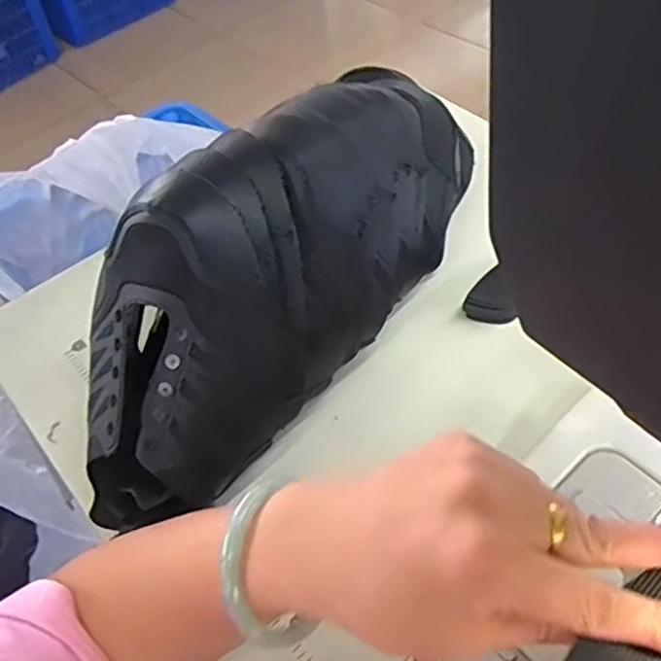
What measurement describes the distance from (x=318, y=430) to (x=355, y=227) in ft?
0.509

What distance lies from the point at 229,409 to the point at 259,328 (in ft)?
0.188

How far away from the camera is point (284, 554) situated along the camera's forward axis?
26.3cm

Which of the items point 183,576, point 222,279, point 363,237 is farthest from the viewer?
point 363,237

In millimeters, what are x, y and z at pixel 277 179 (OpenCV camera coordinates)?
(-33, -94, 424)

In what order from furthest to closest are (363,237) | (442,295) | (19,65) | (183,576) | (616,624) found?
(19,65), (442,295), (363,237), (183,576), (616,624)

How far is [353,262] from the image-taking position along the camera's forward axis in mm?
451

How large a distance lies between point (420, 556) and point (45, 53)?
9.166 ft

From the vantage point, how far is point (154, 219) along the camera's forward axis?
40.0cm

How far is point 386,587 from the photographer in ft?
0.749

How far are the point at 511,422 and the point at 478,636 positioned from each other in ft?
0.918

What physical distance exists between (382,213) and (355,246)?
1.41 inches

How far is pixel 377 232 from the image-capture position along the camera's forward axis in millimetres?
464

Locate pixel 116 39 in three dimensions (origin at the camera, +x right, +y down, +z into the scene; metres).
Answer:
(-0.805, -1.094, 2.552)

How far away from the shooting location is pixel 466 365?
53.2cm

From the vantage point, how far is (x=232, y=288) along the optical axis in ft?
1.274

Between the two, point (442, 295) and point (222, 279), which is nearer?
point (222, 279)

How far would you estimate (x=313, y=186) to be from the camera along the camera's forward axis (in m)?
0.425

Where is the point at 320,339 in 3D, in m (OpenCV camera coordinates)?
(-0.007, 0.006, 0.440)

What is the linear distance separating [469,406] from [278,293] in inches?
7.35

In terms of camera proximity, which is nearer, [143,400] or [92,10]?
[143,400]

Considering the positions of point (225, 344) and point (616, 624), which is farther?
point (225, 344)

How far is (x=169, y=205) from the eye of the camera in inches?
15.73
